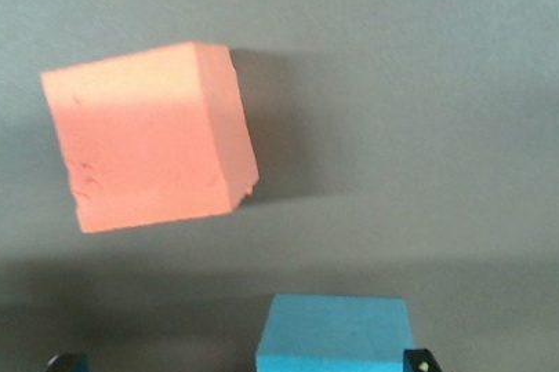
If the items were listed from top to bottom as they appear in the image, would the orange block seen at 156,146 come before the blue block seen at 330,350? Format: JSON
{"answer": "yes"}
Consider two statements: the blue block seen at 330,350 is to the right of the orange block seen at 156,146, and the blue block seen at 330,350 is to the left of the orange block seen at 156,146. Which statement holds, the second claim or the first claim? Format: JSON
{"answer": "the first claim"}
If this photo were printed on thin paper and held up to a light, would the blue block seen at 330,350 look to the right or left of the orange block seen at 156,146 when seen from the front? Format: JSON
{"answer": "right"}
